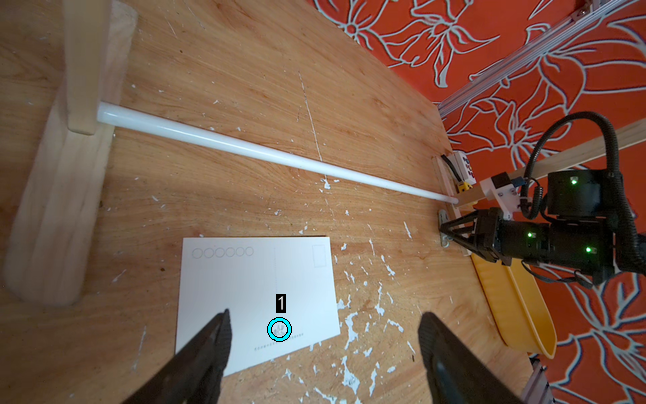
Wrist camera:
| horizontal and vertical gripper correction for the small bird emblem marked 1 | 4 centimeters to the left, 10 centimeters down. |
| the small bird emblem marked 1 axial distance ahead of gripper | 6 centimeters. |
